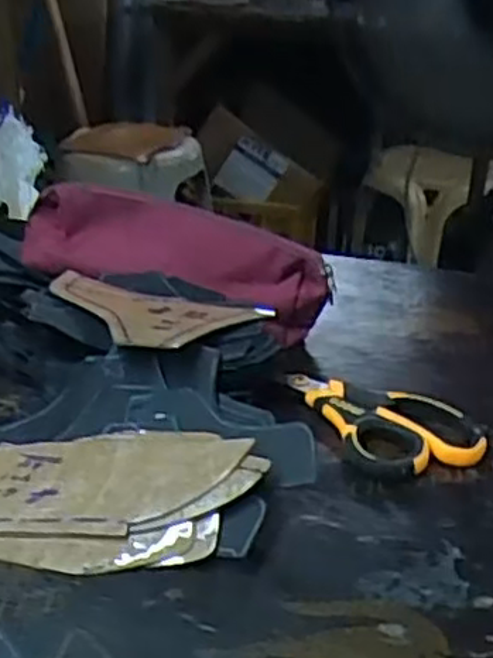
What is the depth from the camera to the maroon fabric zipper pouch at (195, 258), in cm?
65.2
